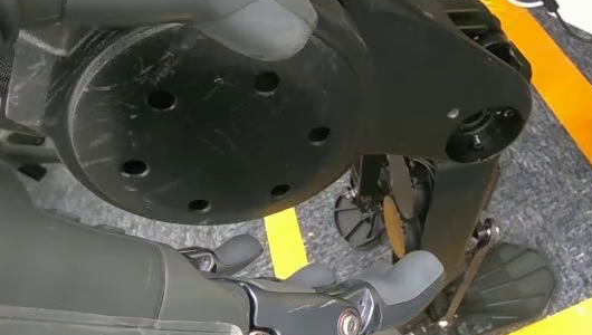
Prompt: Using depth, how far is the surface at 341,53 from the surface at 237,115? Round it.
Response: 4 cm

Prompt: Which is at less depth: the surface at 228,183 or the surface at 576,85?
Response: The surface at 228,183

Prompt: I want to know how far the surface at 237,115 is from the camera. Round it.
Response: 16 cm

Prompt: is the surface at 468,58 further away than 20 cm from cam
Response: Yes

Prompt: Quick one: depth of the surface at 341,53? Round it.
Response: 16 cm

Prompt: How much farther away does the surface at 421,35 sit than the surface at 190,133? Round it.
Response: 5 cm

